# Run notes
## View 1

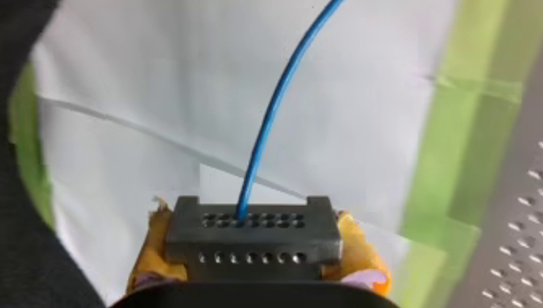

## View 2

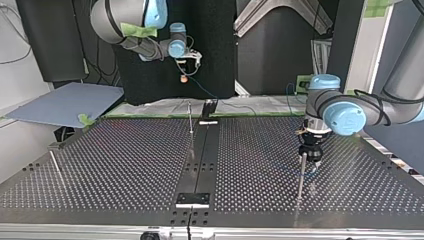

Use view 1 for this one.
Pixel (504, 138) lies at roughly 321 millimetres from the camera.
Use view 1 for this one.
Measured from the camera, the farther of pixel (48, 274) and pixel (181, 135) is pixel (48, 274).
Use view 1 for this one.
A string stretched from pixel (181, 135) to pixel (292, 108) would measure 116 millimetres.
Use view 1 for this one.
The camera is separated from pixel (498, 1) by 295 millimetres.
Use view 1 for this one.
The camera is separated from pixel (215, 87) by 401 millimetres.
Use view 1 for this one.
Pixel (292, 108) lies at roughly 375 millimetres from the camera.
